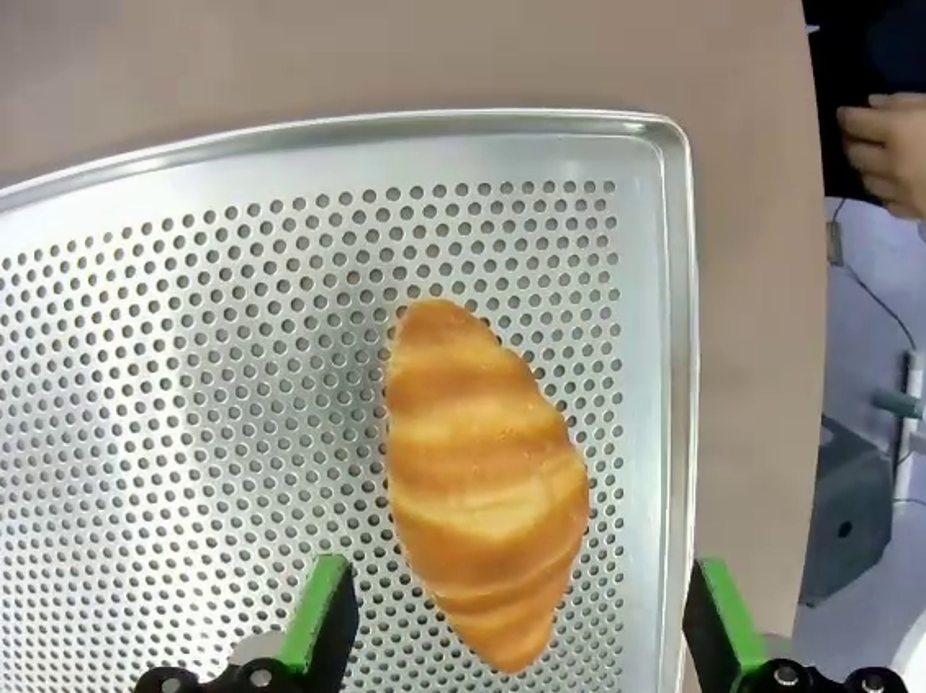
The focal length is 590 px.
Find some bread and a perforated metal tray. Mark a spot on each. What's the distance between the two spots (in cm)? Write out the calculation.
Bread: at (488, 474), depth ≈ 17.8 cm
Perforated metal tray: at (200, 295), depth ≈ 18.4 cm
Difference in the image plane ≈ 11.8 cm
Depth difference = 18.4 - 17.8 = 0.6 cm
Distance = √(difference in the image plane² + depth difference²) = √(11.8² + 0.6²) = 11.8 cm
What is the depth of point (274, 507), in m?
0.206
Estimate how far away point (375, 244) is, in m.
0.195
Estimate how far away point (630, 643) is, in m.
0.267
